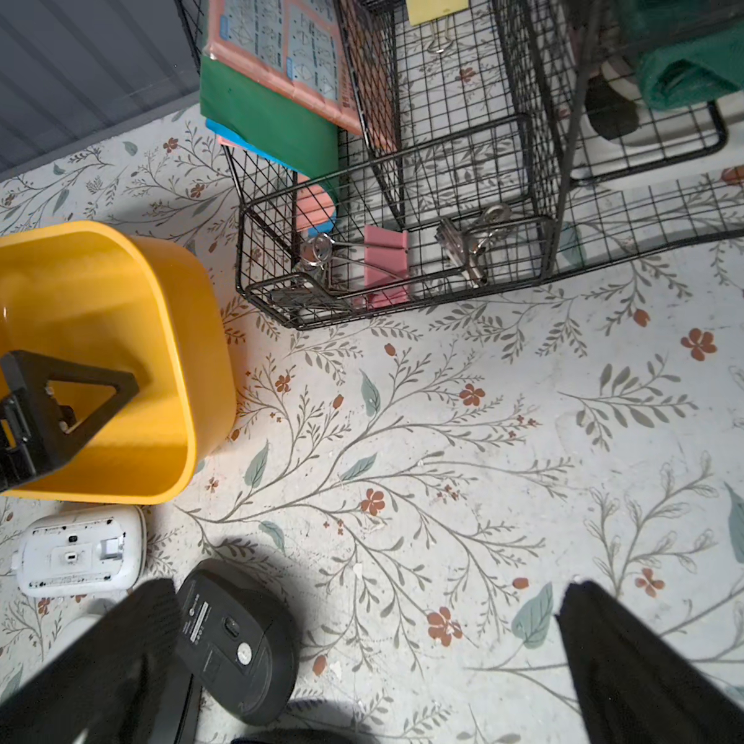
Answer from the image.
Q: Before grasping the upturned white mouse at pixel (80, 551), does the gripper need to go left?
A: Yes.
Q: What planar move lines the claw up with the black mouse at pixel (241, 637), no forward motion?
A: Just 7.8 cm to the left and 15.3 cm down.
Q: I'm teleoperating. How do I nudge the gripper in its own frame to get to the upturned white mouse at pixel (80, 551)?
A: The fingertips will meet the upturned white mouse at pixel (80, 551) after a gripper-frame move of 21.3 cm to the left, 16.0 cm down and 14.9 cm forward.
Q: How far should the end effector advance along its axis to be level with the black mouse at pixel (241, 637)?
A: It's 8.8 cm.
